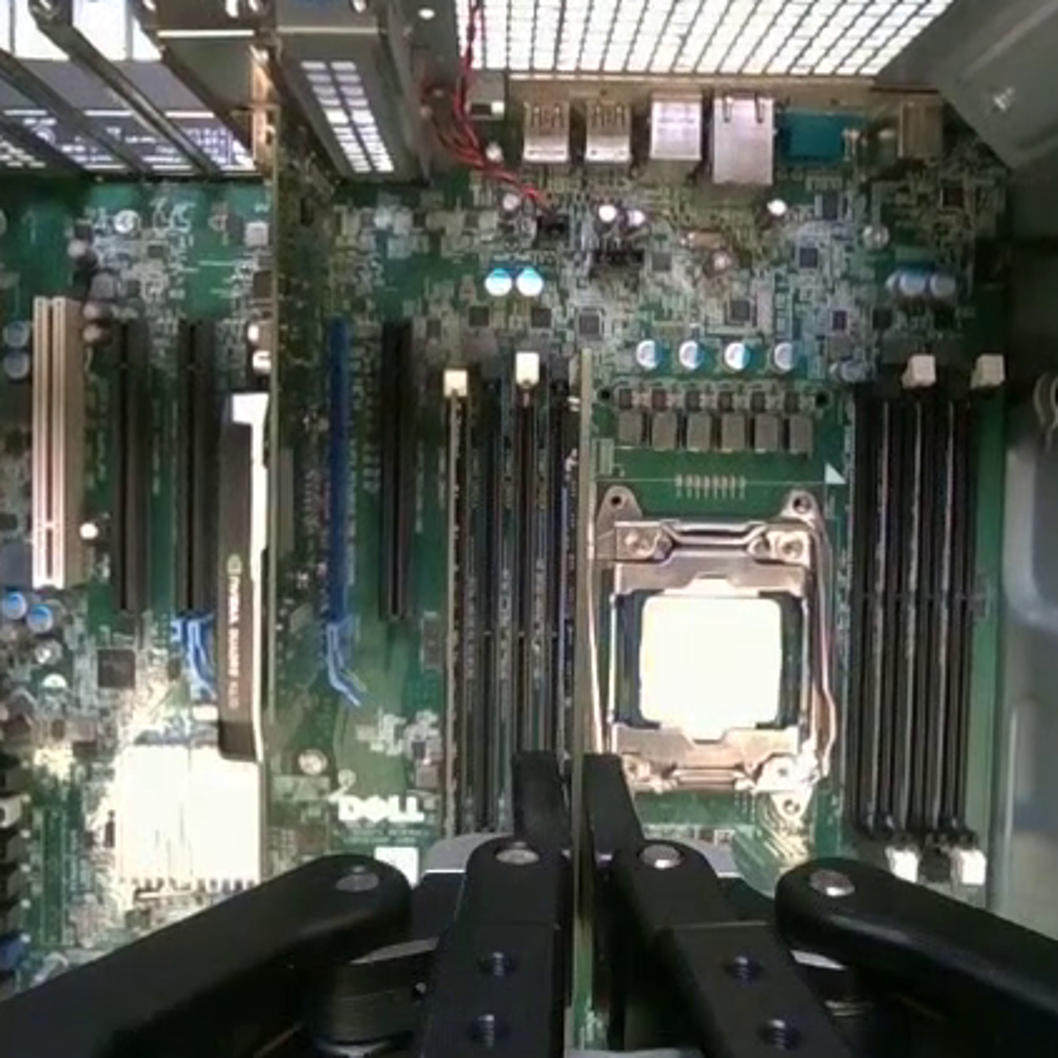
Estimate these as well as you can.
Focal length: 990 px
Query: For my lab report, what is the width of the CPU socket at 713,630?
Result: Best guess: 0.070 m.
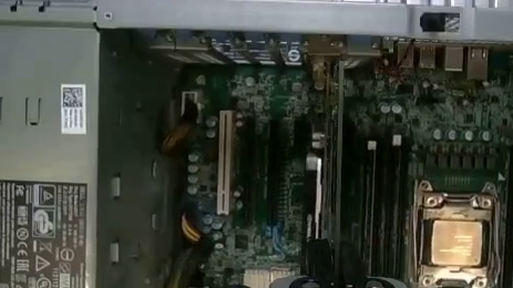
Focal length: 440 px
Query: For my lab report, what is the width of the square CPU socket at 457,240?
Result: Best guess: 0.045 m.
